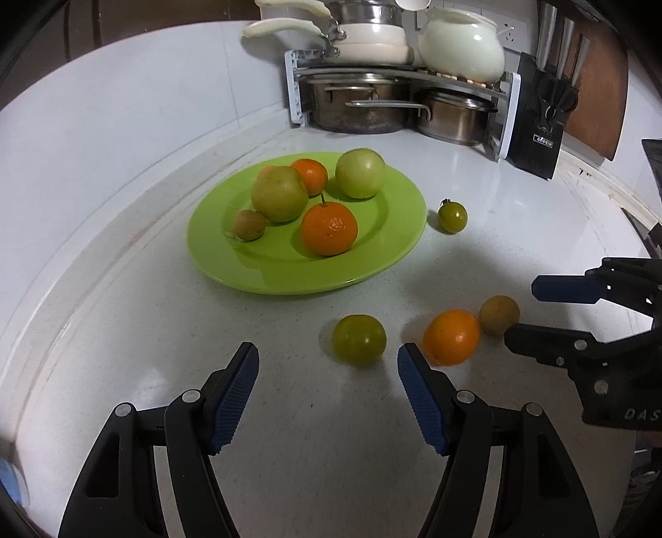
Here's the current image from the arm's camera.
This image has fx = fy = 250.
Prompt: Jaw opening for the small fruit at pixel 358,339? (in centimeters)
Response: 3.0 cm

Prompt: Can you see whether the lone fruit at pixel 453,217 or the orange is farther from the camera?
Response: the lone fruit

Prompt: which one closer to camera, the pot rack or the plate?
Response: the plate

Prompt: distance from camera to the small fruit at pixel 358,339? (in centimeters)
Response: 12.8 cm

